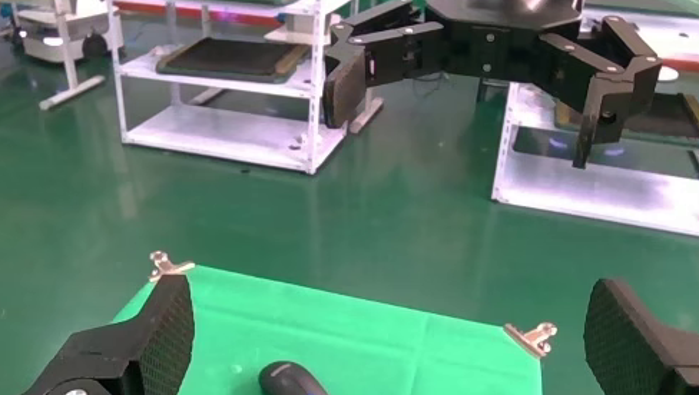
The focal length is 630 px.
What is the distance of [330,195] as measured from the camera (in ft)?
9.353

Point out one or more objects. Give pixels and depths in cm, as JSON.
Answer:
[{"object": "mouse", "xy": [297, 391], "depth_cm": 72.7}]

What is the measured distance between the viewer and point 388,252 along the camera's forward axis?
8.026 ft

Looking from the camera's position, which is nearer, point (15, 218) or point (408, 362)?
point (408, 362)

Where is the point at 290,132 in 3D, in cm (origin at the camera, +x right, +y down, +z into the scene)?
(-32.0, -34.3, 341.1)

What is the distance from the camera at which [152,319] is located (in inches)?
5.20

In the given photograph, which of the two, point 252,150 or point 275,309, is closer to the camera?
point 275,309

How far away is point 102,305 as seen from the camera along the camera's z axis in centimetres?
207.5

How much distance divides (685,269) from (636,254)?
18.7 cm

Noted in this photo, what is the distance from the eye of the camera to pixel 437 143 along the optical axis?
3.440 meters

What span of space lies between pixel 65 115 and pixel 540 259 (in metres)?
2.687

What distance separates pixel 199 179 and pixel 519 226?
4.795 ft

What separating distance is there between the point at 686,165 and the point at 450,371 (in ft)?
9.732

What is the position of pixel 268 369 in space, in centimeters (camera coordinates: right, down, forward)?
(-10.0, 21.4, 75.4)

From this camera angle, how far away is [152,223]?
2.558 m

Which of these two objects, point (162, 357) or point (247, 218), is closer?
point (162, 357)

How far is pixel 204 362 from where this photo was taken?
31.21 inches

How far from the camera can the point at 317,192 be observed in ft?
9.400
